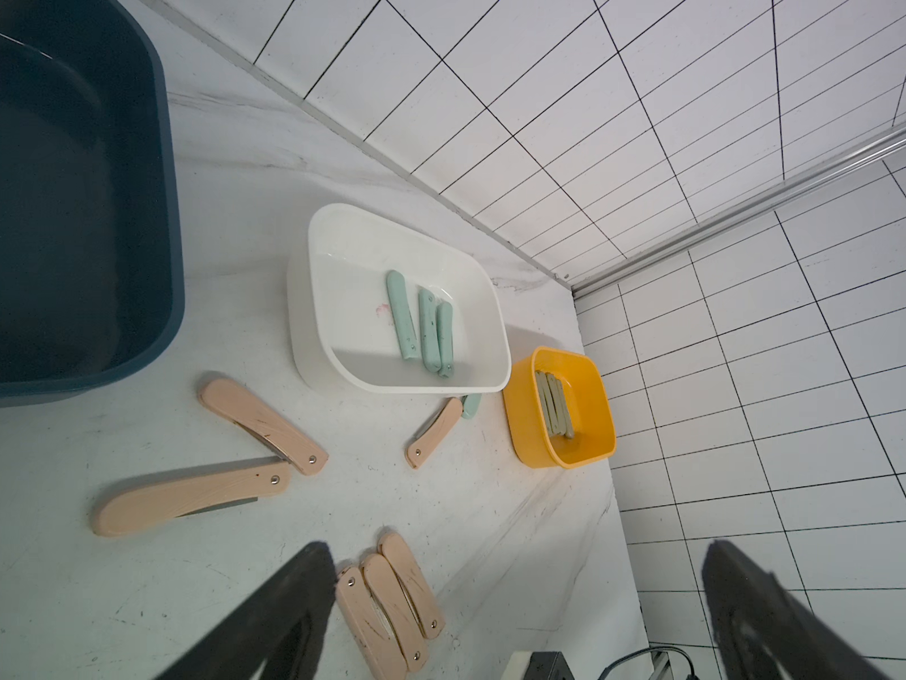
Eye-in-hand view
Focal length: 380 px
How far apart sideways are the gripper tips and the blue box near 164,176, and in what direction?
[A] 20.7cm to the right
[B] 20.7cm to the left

B

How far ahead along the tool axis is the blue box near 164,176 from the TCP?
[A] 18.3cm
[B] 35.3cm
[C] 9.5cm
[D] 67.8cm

A

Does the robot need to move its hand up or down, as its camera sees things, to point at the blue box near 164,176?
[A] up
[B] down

A

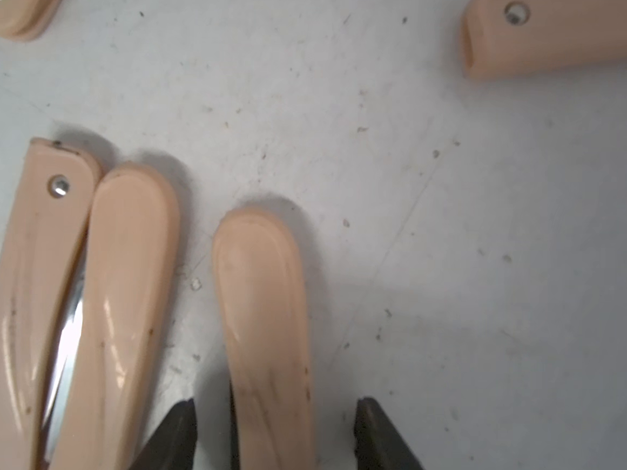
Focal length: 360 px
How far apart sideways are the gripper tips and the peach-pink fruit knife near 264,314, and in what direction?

0.3cm to the left

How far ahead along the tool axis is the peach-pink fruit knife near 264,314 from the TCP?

0.5cm

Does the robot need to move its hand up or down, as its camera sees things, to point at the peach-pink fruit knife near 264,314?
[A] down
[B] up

B

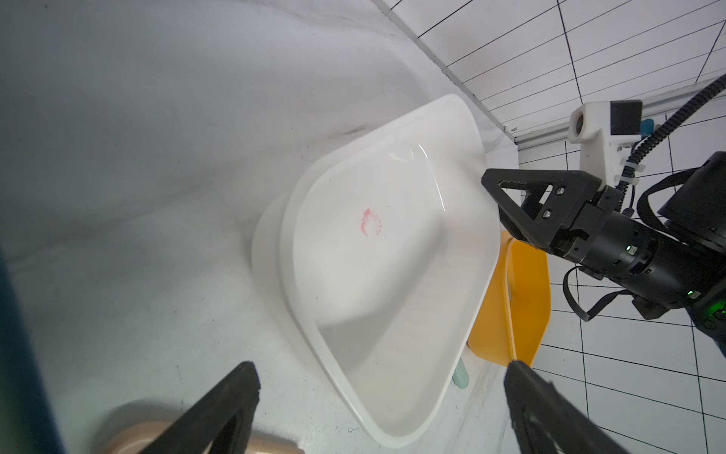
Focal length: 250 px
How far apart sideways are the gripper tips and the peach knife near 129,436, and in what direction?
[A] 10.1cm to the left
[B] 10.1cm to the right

A

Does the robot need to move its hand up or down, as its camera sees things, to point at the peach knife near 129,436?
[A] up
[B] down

B

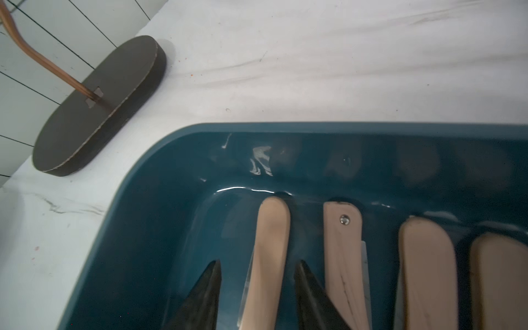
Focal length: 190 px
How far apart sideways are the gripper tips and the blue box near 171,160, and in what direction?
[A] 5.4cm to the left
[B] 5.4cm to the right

A

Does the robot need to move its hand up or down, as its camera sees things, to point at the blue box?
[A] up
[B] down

A

